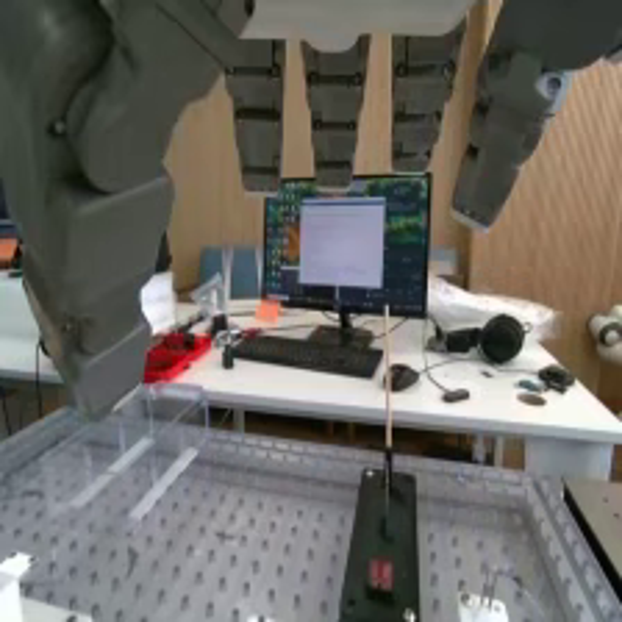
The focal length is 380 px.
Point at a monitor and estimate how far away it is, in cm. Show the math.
Position in the image: (365, 248)
Edges: (265, 247), (429, 247)
Size in the image = 429 − 265 = 164 px
Actual size ≈ 52.9 cm
Distance from the camera = focal length × actual size ÷ size in the image = 380 × 52.9 ÷ 164 = 122.6 cm
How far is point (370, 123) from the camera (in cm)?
276.6
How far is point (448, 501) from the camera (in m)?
0.458
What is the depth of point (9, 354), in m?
1.151
